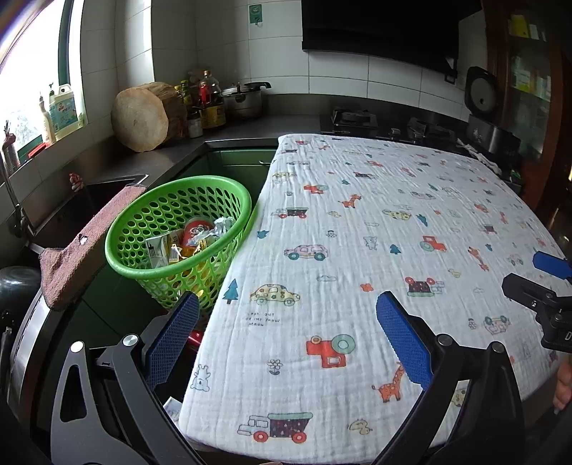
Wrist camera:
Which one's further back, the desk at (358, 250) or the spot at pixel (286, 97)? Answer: That would be the spot at pixel (286, 97).
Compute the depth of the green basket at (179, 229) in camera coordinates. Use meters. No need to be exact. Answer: The depth is 0.44 m.
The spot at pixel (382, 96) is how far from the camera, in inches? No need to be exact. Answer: Looks like 39 in.
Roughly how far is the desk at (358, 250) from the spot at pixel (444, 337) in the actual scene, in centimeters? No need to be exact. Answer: Roughly 22 cm in a straight line.
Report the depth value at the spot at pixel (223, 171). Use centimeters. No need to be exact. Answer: The camera is 84 cm from the spot at pixel (223, 171).
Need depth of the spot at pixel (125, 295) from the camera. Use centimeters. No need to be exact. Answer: Depth: 40 cm.
